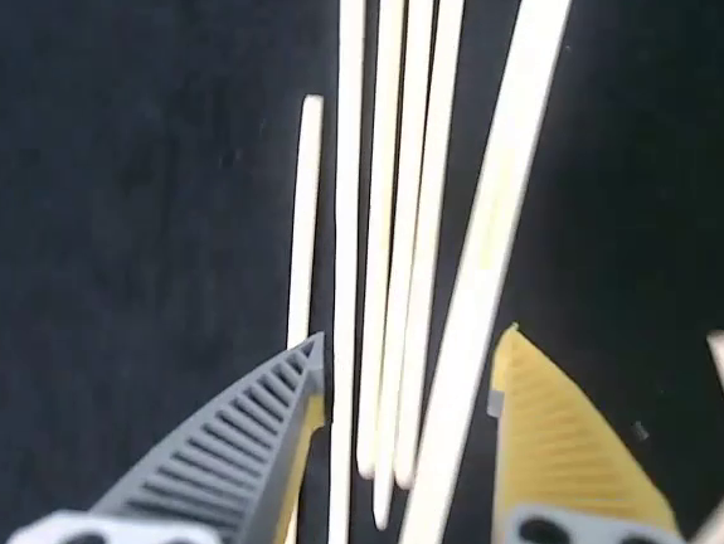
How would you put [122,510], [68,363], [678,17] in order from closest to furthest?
[122,510] < [678,17] < [68,363]

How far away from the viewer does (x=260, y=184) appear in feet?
0.497

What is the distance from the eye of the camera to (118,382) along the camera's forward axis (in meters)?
0.169

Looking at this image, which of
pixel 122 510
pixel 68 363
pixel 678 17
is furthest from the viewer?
pixel 68 363

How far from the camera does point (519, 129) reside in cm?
14.4

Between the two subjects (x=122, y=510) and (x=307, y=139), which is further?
(x=307, y=139)

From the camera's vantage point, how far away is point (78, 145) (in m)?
0.151

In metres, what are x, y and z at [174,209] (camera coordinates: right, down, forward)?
(-0.051, -0.017, 0.154)

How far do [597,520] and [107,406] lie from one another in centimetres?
14.3

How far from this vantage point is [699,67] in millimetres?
139

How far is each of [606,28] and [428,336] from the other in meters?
0.089

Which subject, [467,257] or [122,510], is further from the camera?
[467,257]

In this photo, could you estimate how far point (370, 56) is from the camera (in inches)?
5.57

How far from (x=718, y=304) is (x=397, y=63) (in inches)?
4.17

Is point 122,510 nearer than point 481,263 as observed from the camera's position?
Yes

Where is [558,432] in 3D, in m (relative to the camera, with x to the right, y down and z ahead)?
(0.034, 0.027, 0.099)

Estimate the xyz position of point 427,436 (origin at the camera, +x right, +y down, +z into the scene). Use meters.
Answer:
(0.019, 0.048, 0.169)

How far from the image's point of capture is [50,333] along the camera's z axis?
0.166m

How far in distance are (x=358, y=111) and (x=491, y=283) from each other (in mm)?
58

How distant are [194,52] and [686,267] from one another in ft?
0.455

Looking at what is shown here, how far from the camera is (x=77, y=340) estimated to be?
0.546ft

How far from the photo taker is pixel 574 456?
0.093m

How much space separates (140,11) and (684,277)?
0.510 feet
